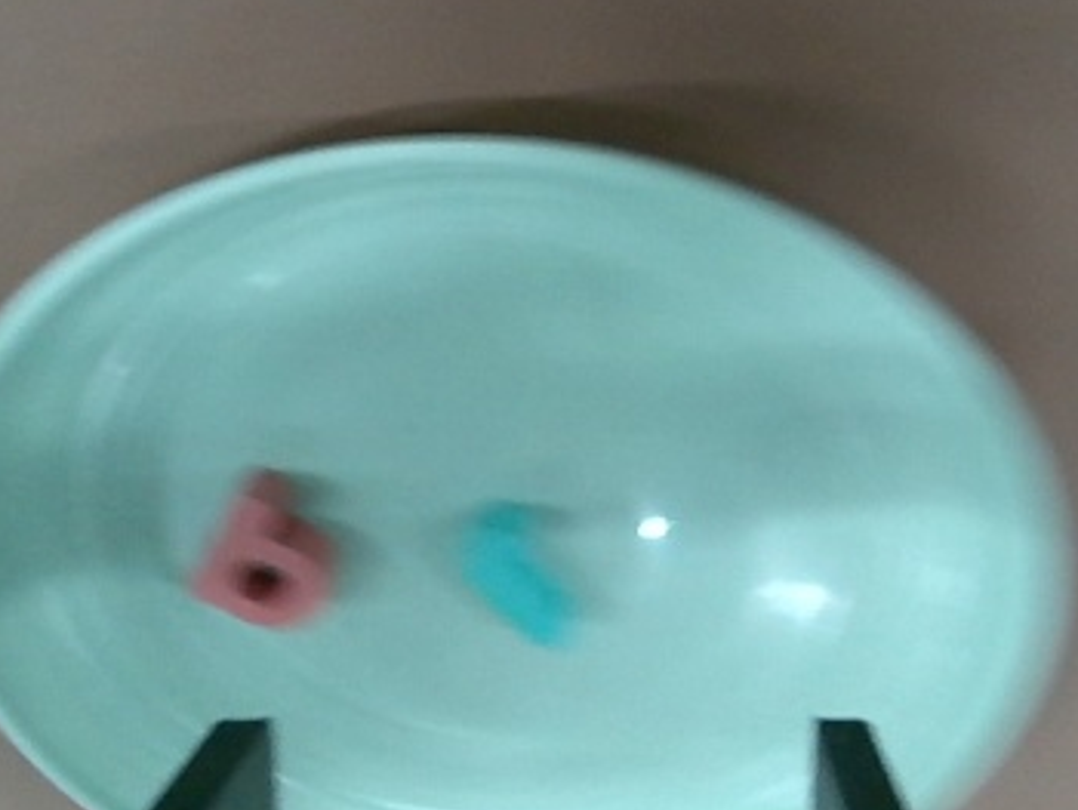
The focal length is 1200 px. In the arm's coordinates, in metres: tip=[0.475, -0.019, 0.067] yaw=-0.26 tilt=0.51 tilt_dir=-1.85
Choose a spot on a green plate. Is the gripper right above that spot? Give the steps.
Green plate: at (552, 303)
Spot straight below the gripper: (563, 444)
Error right in the picture: about -0.001 m
Error up in the picture: about 0.031 m
Picture right, in the arm's axes = (cos(yaw), sin(yaw)) = (cos(-0.26), sin(-0.26)) = (0.966, -0.257)
Picture up, in the arm's axes = (-sin(yaw), cos(yaw)) = (0.257, 0.966)
Move = error right * picture right + error up * picture up = -0.001 * (0.966, -0.257) + 0.031 * (0.257, 0.966) = (0.007, 0.030) m
Goal = tip + move = (0.475, -0.019) + (0.007, 0.030) = (0.482, 0.011) m
Distance to move = sqrt(0.007^2 + 0.030^2) = 0.031 m
Lined up (within 0.02 m)? 0.031 >= 0.02, so no
